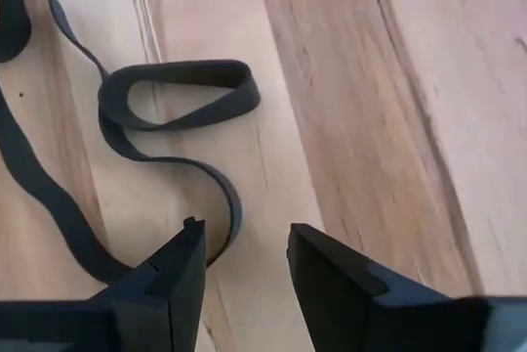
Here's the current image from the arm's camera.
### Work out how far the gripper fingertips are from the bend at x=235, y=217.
about 10 mm

